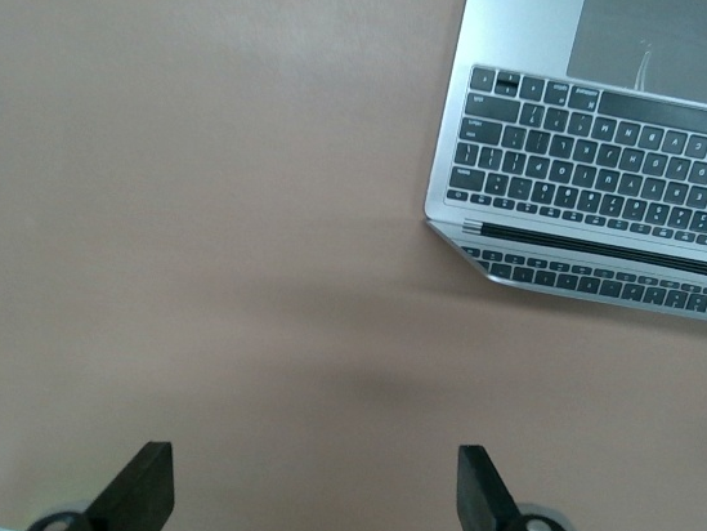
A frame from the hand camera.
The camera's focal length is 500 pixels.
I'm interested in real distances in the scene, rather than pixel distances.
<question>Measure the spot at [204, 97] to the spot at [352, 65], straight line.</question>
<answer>Measured point to point, the spot at [204, 97] and the spot at [352, 65] are 116 millimeters apart.</answer>
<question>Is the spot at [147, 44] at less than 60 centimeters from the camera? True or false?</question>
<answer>True</answer>
